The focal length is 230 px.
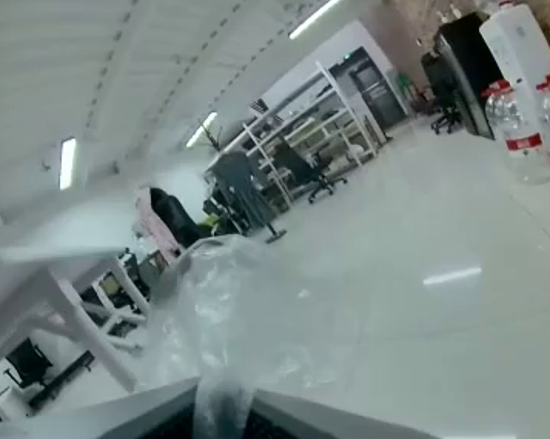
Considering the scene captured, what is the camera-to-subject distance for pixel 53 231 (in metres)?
2.836

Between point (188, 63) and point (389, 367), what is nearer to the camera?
point (389, 367)

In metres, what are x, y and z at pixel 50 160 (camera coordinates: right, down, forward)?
(-3.215, -1.058, 2.479)

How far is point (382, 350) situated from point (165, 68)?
389.4 cm

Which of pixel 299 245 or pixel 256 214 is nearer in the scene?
pixel 299 245

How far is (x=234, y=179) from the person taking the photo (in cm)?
270.9

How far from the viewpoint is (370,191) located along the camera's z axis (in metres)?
2.462

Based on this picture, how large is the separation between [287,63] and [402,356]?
202.41 inches

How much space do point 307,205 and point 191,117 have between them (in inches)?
126.34

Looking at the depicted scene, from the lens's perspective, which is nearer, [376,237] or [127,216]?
[376,237]

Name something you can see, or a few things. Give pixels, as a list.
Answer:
- bag (217, 421)

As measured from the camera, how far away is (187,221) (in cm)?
174.0

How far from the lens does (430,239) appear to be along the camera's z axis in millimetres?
1102

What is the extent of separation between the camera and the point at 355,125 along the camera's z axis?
4097 millimetres

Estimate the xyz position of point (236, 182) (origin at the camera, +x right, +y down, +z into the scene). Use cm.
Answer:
(-43.7, -43.8, 271.2)

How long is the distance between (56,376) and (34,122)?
3.613 metres

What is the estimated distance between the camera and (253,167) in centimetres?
277.3

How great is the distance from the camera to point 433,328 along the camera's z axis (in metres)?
0.640
